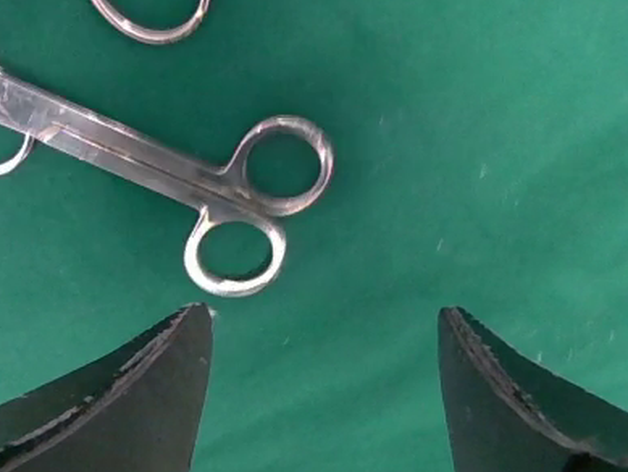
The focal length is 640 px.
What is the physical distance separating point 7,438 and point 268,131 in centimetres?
10.9

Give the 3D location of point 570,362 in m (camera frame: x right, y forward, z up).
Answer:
(0.101, 0.245, -0.050)

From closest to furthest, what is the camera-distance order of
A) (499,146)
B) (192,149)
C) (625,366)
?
(192,149), (499,146), (625,366)

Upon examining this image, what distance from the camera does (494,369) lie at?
0.10 metres

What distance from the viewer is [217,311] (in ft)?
0.62

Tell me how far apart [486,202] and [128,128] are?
0.350 ft

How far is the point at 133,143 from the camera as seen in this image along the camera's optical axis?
0.526ft

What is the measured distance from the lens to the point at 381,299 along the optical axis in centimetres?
20.4

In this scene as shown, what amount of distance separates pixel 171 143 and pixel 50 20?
0.04 metres

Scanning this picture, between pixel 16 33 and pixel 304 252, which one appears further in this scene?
pixel 304 252

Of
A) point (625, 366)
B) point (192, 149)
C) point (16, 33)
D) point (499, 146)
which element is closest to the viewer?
point (16, 33)

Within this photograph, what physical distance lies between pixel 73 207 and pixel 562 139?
141mm

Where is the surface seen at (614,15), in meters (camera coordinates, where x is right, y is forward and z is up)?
(0.084, 0.174, 0.062)

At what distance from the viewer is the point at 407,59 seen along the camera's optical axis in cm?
16.6

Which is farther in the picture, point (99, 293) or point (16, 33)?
point (99, 293)

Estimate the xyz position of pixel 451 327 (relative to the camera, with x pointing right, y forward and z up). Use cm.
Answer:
(2.8, 12.8, -1.9)

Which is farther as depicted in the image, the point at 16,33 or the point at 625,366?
the point at 625,366

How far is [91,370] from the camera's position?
0.10 meters

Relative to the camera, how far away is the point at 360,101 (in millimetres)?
169

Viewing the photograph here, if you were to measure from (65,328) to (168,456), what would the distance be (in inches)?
3.13

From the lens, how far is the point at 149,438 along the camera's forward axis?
0.10m

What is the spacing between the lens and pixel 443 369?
5.44 inches

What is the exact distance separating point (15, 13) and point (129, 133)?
0.04 meters
